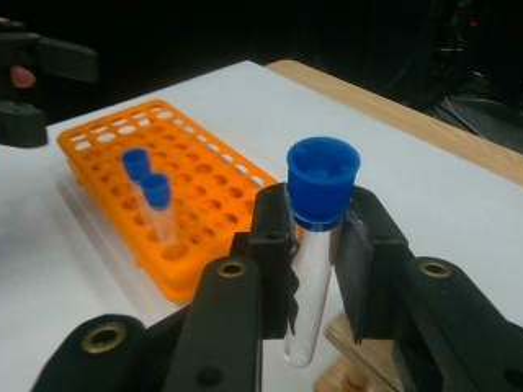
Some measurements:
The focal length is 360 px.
| farther from viewpoint the blue cap located at 322,157 vs the blue-capped test tube located at 156,182 | blue-capped test tube |
| the blue cap located at 322,157_width (millimeters) | 13 |
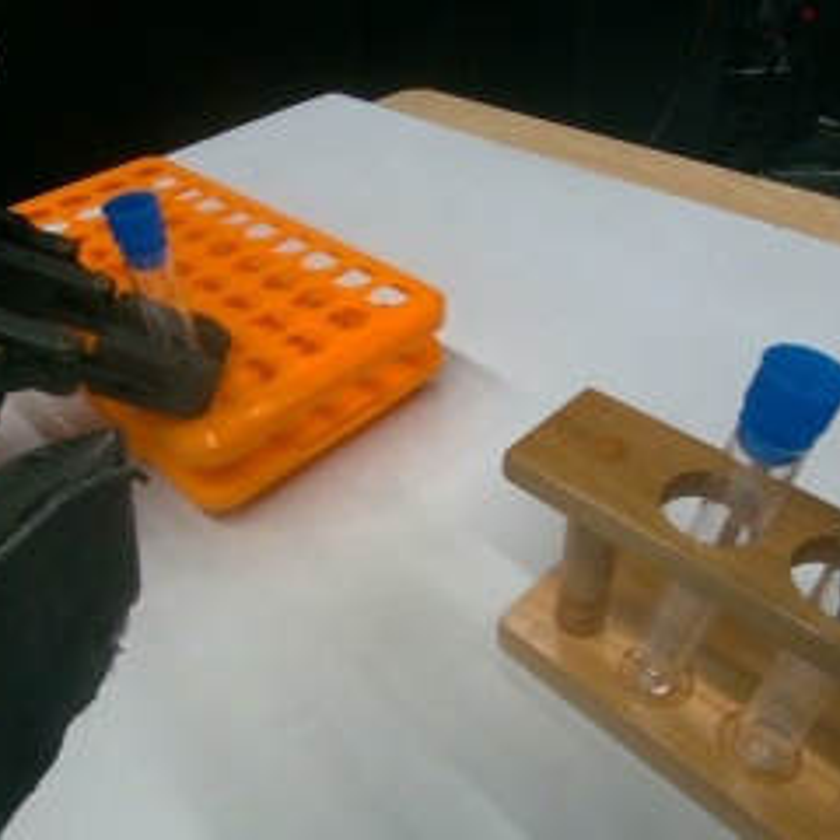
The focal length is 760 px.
| farther from viewpoint the orange rack located at 334,323 vs the blue cap located at 803,386 | orange rack |
